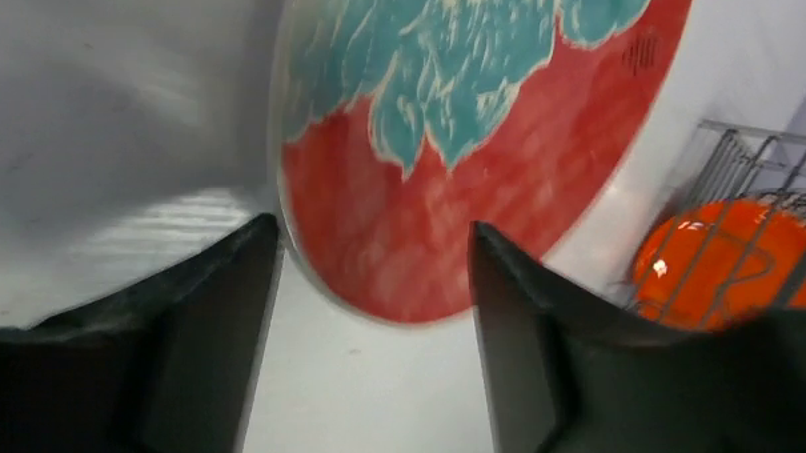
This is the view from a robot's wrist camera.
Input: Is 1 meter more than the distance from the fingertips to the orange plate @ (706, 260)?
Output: yep
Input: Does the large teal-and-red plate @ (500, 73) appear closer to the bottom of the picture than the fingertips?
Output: nope
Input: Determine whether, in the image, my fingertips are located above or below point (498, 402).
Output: above
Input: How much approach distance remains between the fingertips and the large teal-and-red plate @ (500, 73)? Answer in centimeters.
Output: about 7.5 centimeters
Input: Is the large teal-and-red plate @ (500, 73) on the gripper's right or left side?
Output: right
